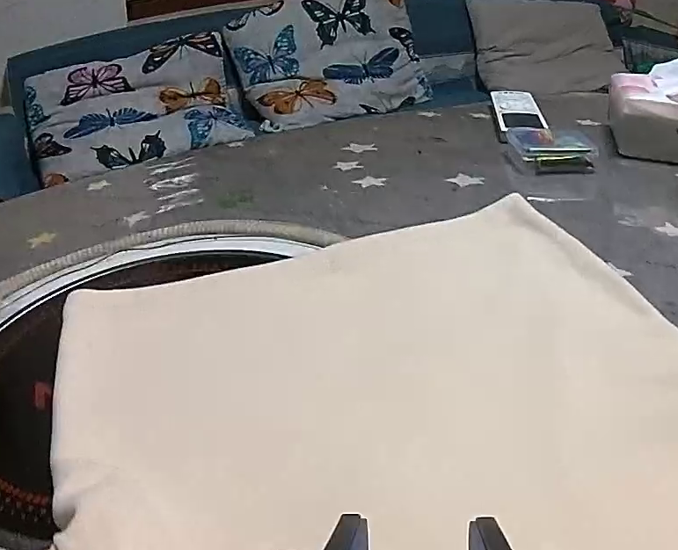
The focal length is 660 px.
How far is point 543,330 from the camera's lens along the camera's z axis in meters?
0.287

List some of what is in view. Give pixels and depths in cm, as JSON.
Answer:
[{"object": "cream T-shirt", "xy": [378, 372], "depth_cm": 27.5}]

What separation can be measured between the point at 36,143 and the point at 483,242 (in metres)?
1.675

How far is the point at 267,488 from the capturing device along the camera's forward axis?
21.9 centimetres

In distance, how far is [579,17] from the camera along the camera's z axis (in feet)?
7.628

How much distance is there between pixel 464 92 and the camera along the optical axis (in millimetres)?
2225

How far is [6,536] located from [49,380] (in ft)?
0.337

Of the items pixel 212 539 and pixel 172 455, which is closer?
pixel 212 539

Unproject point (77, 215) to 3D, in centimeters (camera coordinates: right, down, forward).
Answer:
(-21.2, -5.3, 50.2)

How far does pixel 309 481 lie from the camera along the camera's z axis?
21.9cm

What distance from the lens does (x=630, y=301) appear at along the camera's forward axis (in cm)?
29.8

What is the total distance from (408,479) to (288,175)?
0.351 metres

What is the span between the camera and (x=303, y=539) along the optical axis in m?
0.195

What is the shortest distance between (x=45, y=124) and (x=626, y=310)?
5.922 ft

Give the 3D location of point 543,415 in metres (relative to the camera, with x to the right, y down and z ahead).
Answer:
(0.078, 0.052, 0.235)

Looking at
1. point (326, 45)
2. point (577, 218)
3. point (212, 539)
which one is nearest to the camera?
point (212, 539)

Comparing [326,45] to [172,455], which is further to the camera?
[326,45]

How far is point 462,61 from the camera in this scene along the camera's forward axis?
89.69 inches
